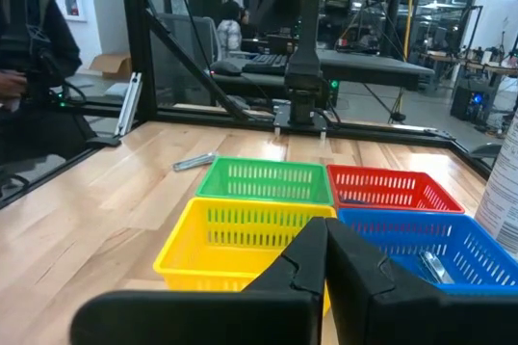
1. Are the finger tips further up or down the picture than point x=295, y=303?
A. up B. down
A. up
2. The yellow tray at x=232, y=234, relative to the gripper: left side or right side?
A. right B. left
B. left
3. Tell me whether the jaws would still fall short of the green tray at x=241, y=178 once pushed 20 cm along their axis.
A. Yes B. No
A. Yes
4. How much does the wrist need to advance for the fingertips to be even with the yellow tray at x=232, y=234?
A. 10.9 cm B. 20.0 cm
B. 20.0 cm
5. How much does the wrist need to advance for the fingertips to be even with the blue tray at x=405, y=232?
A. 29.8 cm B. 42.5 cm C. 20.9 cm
C. 20.9 cm
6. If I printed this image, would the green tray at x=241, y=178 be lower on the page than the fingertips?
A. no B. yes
A. no
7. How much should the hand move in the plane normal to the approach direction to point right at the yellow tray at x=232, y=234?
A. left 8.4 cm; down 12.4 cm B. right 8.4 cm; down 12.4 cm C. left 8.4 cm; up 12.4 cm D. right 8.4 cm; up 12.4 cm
A. left 8.4 cm; down 12.4 cm
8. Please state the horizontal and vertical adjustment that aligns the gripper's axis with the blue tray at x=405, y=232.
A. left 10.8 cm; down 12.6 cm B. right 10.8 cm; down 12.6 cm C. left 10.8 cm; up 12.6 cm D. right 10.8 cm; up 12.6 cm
B. right 10.8 cm; down 12.6 cm
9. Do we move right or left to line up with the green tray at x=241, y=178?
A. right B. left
B. left
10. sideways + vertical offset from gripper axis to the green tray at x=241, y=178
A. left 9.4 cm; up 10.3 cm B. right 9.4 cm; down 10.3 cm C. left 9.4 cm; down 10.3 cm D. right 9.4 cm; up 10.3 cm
C. left 9.4 cm; down 10.3 cm
